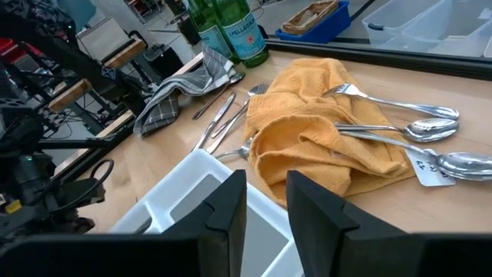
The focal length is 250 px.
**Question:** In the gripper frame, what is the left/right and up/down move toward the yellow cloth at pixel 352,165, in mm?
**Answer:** Right: 112 mm / down: 71 mm.

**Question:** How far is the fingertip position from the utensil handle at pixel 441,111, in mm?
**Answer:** 328 mm.

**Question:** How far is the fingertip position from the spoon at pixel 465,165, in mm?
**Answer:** 263 mm.

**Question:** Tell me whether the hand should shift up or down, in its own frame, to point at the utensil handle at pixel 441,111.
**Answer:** Down.

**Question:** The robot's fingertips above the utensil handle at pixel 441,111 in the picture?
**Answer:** No.

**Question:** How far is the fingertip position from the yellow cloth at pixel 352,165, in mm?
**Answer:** 207 mm.

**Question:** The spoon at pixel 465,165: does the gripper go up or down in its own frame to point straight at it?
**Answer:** Down.

